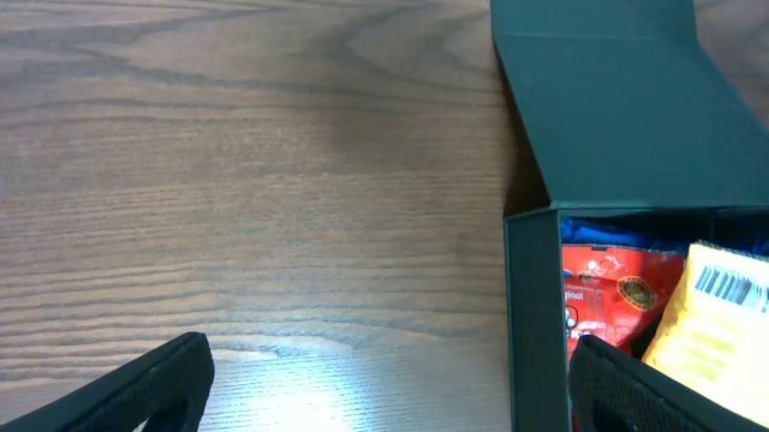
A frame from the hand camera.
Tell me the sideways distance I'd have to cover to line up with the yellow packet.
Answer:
Right by 22.5 cm.
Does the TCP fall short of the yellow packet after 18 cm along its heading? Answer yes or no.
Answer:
No.
